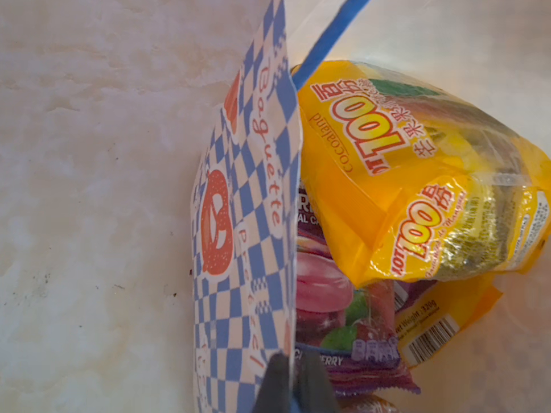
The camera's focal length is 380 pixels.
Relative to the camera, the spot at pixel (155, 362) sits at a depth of 32.2 cm.
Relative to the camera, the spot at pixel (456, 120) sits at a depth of 20.6 cm.
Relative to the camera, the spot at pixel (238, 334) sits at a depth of 14.8 cm.
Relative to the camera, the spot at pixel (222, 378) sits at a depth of 17.1 cm.
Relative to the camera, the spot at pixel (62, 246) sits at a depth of 32.0 cm.
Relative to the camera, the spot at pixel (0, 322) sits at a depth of 29.4 cm.
